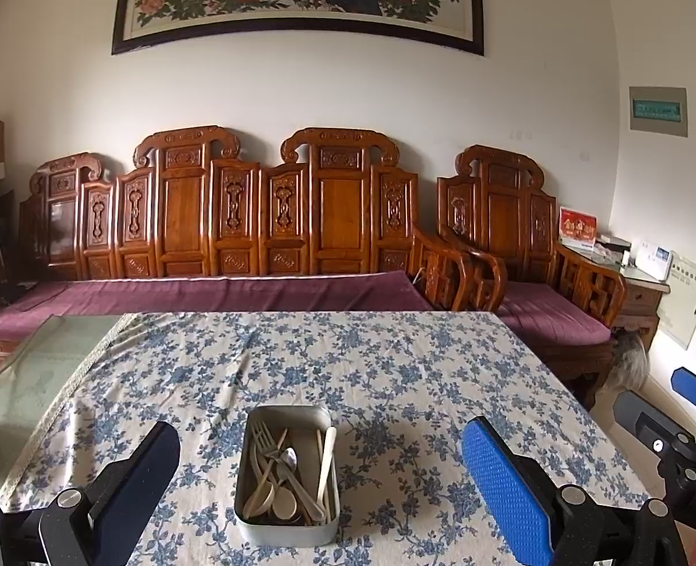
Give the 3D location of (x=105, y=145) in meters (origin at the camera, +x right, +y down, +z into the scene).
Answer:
(-1.165, -0.723, 1.348)

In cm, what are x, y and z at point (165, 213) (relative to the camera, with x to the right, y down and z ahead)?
(-81.3, -33.3, 142.9)

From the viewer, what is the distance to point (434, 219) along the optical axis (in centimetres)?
165.3

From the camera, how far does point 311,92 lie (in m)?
1.429

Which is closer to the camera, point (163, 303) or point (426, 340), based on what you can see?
point (426, 340)

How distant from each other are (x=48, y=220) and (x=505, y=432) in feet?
6.868

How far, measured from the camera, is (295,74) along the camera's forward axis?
1.390 metres

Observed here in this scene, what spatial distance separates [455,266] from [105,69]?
186.9 cm

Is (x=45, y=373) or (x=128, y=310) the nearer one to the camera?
(x=45, y=373)

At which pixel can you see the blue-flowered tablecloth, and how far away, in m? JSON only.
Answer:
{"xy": [380, 369], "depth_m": 0.695}

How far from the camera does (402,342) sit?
0.807m

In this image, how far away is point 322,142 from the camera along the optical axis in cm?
146.7

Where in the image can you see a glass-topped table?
[30, 369]

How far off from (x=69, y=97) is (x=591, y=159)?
289.4 cm

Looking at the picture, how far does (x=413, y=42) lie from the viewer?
1.382m

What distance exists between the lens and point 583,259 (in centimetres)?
143.2

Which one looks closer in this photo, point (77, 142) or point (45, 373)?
point (45, 373)

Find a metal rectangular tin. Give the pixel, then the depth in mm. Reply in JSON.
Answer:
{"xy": [286, 527], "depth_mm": 304}

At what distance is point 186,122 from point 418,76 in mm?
1095

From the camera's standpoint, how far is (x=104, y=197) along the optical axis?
1.375m
